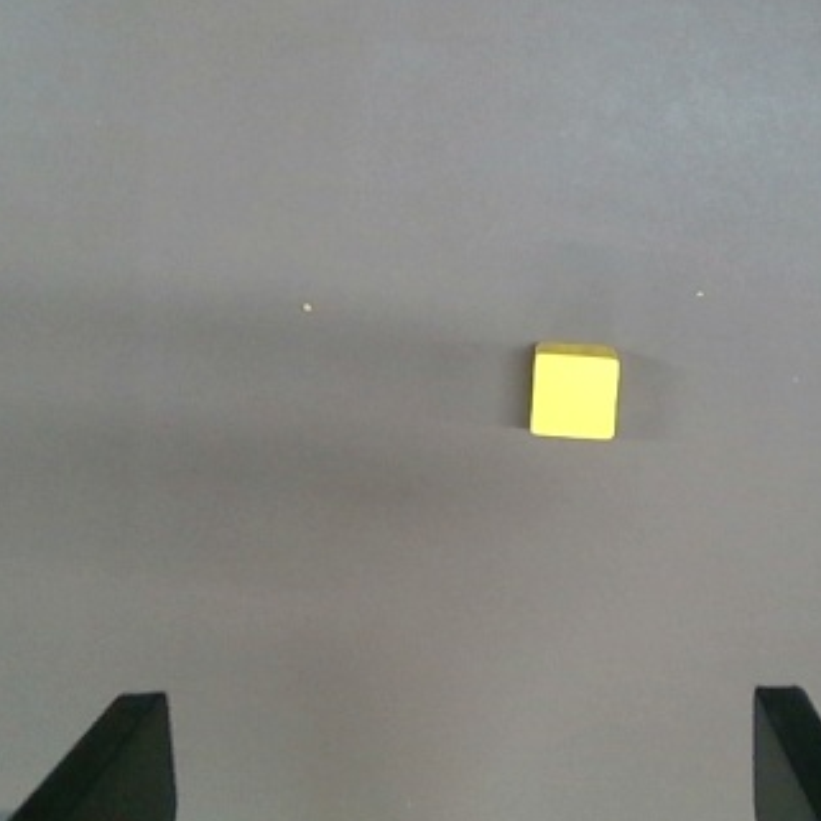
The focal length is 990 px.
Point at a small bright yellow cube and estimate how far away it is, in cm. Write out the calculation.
Location: (577, 376)
Endpoints: (572, 436), (578, 344)
Span in pixels = sqrt((578 - 572)^2 + (436 - 344)^2) = 92 px
True span: about 5.4 cm
Distance = focal length * true span / span in pixels = 990 * 5.4 / 92 = 58.1 cm
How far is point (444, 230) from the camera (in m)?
0.618
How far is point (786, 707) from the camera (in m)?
0.140
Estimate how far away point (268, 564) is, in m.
0.656
